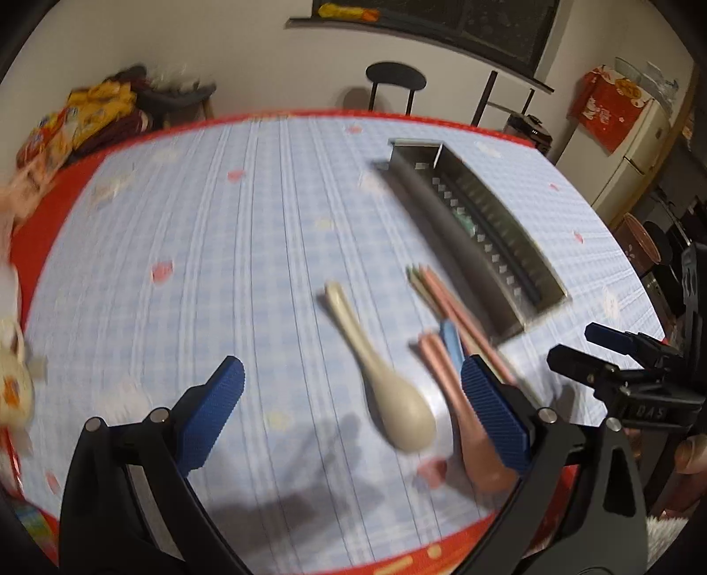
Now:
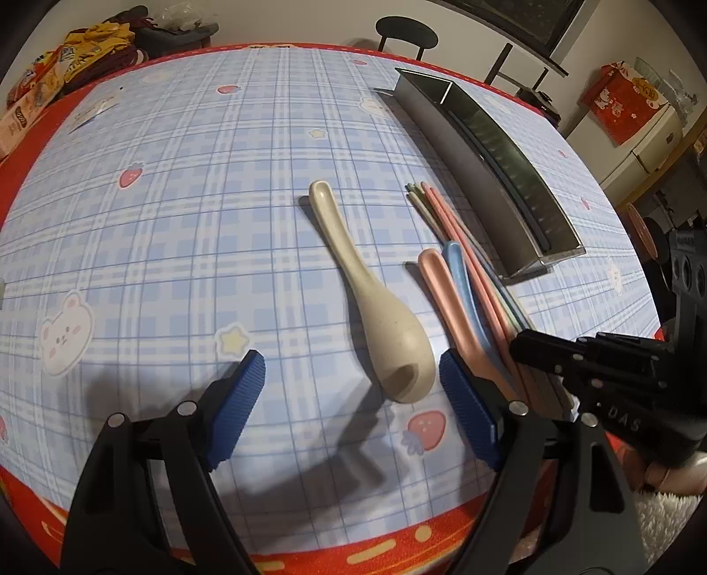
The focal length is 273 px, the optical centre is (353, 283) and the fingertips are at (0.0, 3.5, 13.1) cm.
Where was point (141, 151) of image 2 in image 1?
[167, 246]
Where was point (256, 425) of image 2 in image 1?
[301, 481]
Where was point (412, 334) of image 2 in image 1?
[415, 406]
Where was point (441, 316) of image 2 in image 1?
[441, 387]
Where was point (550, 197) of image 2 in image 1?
[535, 251]
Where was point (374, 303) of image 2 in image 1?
[384, 384]
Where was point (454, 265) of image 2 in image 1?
[450, 341]
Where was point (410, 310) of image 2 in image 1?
[414, 387]
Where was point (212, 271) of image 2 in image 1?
[253, 365]
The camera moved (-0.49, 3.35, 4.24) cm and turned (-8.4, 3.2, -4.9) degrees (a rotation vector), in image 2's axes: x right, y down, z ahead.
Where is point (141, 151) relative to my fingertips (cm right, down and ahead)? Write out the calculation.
Same point in image 1: (167, 246)
Lens distortion: too large to triangulate
Depth ≈ 17.1 cm
Right of the camera ≈ -19.6 cm
Down from the camera ≈ -12.2 cm
Offset = (right, down, depth) − fingertips = (-19.6, -12.2, 17.1) − (0.0, 3.5, 13.1) = (-19.6, -15.7, 4.0) cm
Between the fingers? no
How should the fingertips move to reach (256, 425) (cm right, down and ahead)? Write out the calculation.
Same point in image 1: (301, 481)
Lens distortion: too large to triangulate
Depth ≈ 11.8 cm
Right of the camera ≈ -4.9 cm
Down from the camera ≈ 7.1 cm
Offset = (right, down, depth) − fingertips = (-4.9, 7.1, 11.8) − (0.0, 3.5, 13.1) = (-4.9, 3.6, -1.3) cm
Between the fingers? no
